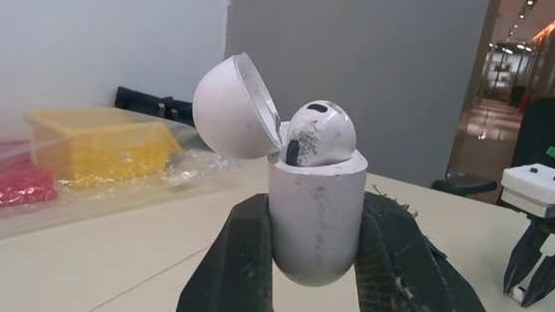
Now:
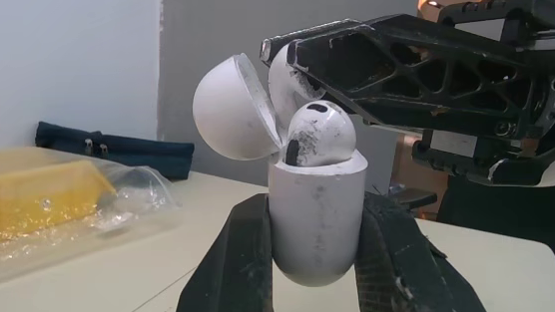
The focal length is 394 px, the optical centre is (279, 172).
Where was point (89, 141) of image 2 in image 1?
[162, 105]
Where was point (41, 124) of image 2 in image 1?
[120, 88]
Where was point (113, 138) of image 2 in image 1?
[182, 103]
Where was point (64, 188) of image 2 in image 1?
[142, 144]
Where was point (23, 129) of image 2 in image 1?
[105, 92]
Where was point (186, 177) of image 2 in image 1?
hidden
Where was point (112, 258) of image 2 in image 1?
[180, 207]
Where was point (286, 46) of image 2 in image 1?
moved
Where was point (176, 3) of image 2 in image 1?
out of view
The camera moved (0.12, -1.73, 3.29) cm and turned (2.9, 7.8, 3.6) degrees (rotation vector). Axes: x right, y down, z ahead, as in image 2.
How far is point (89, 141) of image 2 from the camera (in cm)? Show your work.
Match in image 1: (162, 105)
Lens distortion: small
Without the rotation = (162, 105) rotated by (-2.9, -7.8, -3.6) degrees = (98, 132)
Disparity in x = 98 - 89 = 9 px, too small to triangulate
Estimated depth ≈ 60.9 cm
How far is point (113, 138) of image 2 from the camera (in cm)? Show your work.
Match in image 1: (182, 103)
Lens distortion: small
Without the rotation = (182, 103) rotated by (-2.9, -7.8, -3.6) degrees = (120, 129)
Disparity in y = 129 - 138 = -9 px, too small to triangulate
Estimated depth ≈ 62.8 cm
